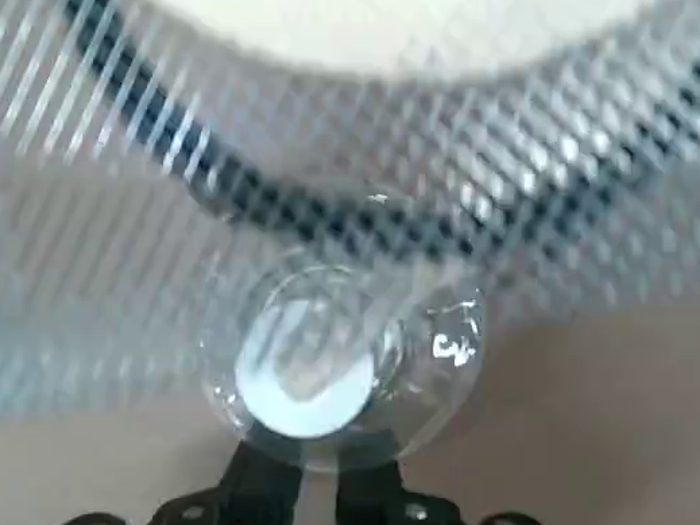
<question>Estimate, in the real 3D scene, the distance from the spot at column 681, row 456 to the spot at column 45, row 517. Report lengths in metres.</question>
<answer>It comes to 0.229 metres.</answer>
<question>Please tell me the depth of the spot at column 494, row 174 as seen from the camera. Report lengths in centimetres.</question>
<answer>About 5.5 centimetres from the camera.</answer>
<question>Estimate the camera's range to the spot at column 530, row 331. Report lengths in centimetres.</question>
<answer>Roughly 18.0 centimetres.</answer>
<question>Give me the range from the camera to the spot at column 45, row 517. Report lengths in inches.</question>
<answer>Depth: 7.3 inches.</answer>
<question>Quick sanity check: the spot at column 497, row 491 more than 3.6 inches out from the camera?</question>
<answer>Yes</answer>
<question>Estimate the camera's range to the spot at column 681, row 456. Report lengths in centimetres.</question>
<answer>It's about 17.6 centimetres away.</answer>
